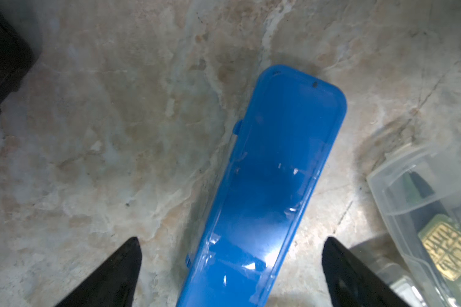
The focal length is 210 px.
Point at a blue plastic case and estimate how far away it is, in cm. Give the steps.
Location: (287, 132)
Edges: (221, 181), (302, 215)
Size in pixels = √((302 - 221)² + (215 - 181)²) = 88 px
Actual size ≈ 5.2 cm
Distance = focal length · actual size / size in pixels = 210 · 5.2 / 88 = 12.4 cm
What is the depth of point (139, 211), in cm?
13.8
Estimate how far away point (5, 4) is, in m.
0.124
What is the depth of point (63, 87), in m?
0.130
